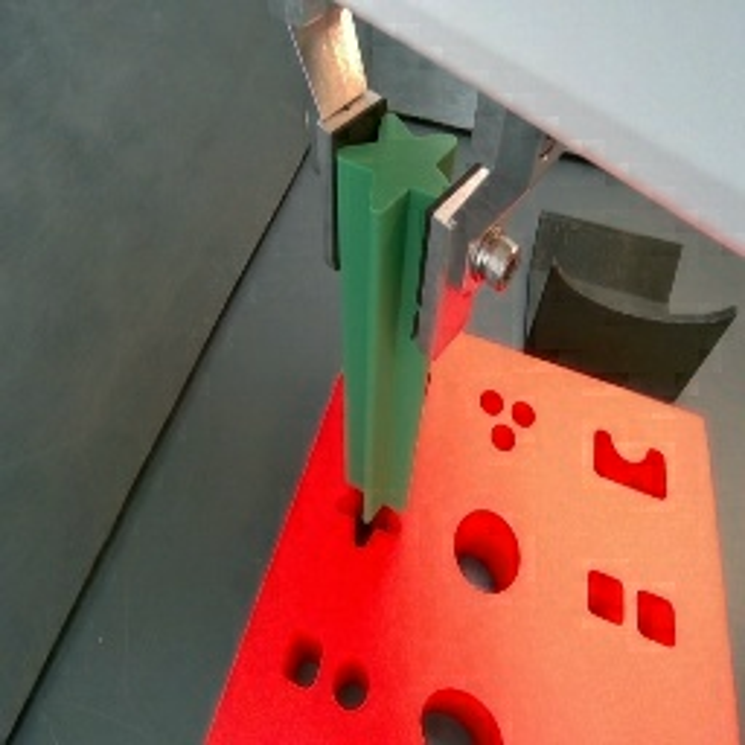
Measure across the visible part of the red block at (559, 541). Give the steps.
Actual span ~ 24.1 cm
Opposite edges: (280, 541), (717, 541)
Apparent span = 717 - 280 = 437 px
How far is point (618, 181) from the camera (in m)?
0.49
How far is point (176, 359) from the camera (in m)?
0.36
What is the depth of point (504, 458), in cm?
27.3
